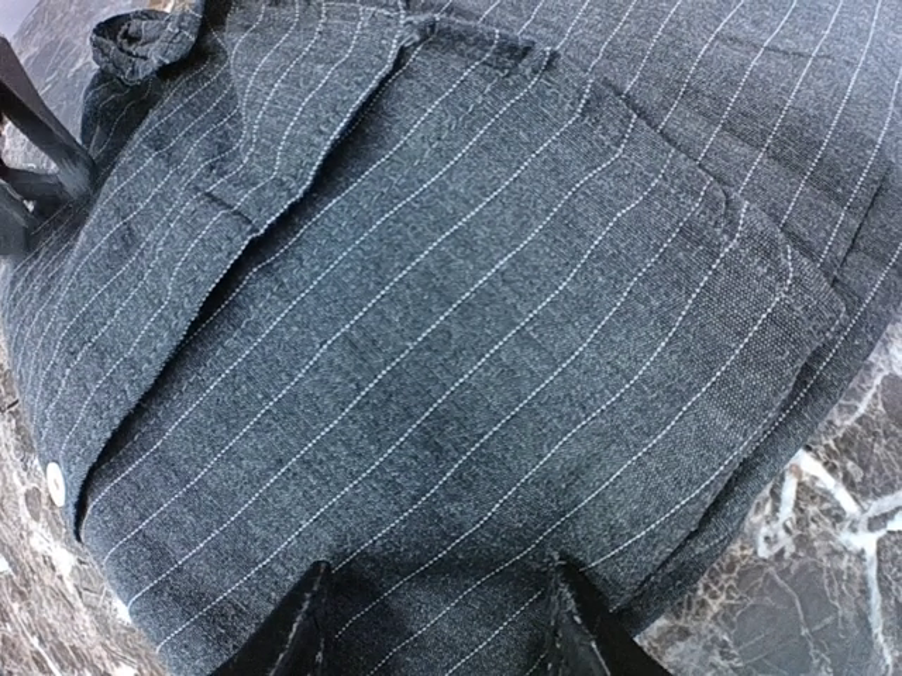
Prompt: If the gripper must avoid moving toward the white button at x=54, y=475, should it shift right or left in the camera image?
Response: Right

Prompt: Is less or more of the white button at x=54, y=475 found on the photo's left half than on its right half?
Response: More

